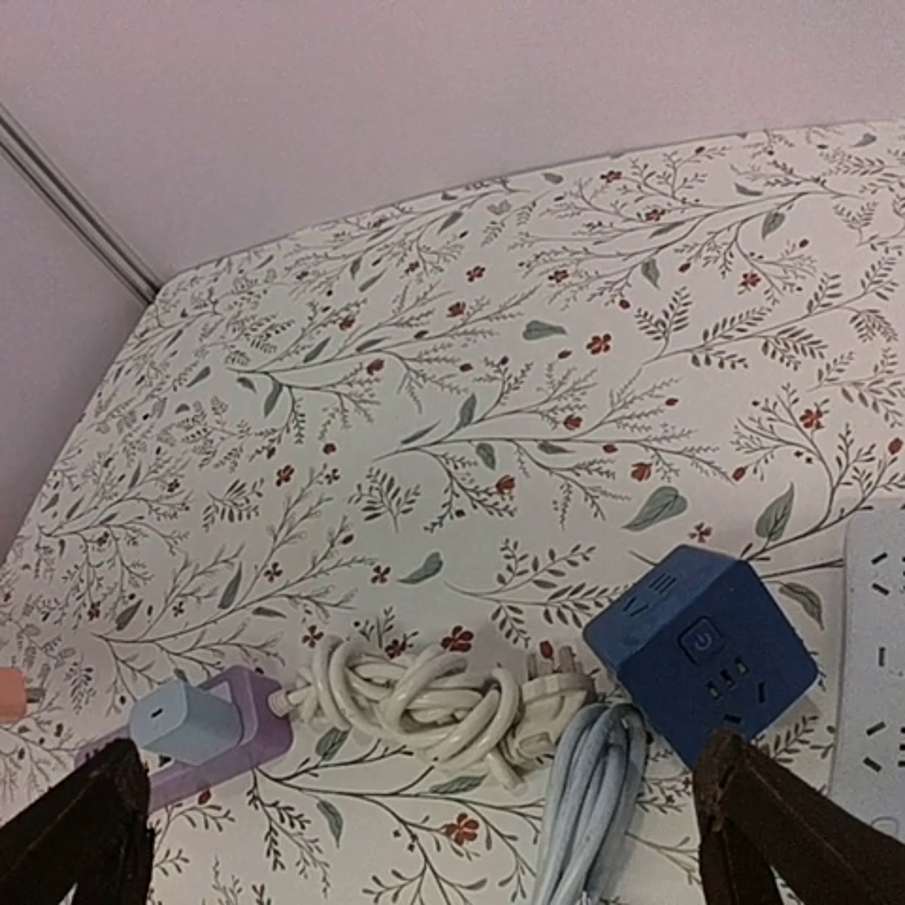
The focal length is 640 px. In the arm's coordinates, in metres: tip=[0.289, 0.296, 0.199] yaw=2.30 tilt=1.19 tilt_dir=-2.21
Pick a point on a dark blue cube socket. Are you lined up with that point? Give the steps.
Dark blue cube socket: at (704, 651)
Where the gripper would land if lowered vertically: (636, 839)
Error right in the image ≈ 0.044 m
Error up in the image ≈ 0.051 m
Image right, in the arm's axes = (cos(yaw), sin(yaw)) = (cos(2.30), sin(2.30)) = (-0.666, 0.746)
Image up, in the arm's axes = (-sin(yaw), cos(yaw)) = (-0.746, -0.666)
Move = error right × image right + error up × image up = 0.044 × (-0.666, 0.746) + 0.051 × (-0.746, -0.666) = (-0.067, -0.001) m
Goal = tip + move = (0.289, 0.296) + (-0.067, -0.001) = (0.222, 0.295) m
Distance to move = √((-0.067)² + (-0.001)²) = 0.067 m
Lined up (within 0.02 m)? 0.067 ≥ 0.02, so no
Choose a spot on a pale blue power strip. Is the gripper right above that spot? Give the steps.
Pale blue power strip: at (898, 651)
Where the gripper would land if lowered vertically: (636, 839)
Error right in the image ≈ 0.120 m
Error up in the image ≈ 0.041 m
Image right, in the arm's axes = (cos(yaw), sin(yaw)) = (cos(2.30), sin(2.30)) = (-0.666, 0.746)
Image up, in the arm's axes = (-sin(yaw), cos(yaw)) = (-0.746, -0.666)
Move = error right × image right + error up × image up = 0.120 × (-0.666, 0.746) + 0.041 × (-0.746, -0.666) = (-0.111, 0.062) m
Goal = tip + move = (0.289, 0.296) + (-0.111, 0.062) = (0.178, 0.358) m
Distance to move = √((-0.111)² + 0.062²) = 0.127 m
Lined up (within 0.02 m)? 0.127 ≥ 0.02, so no
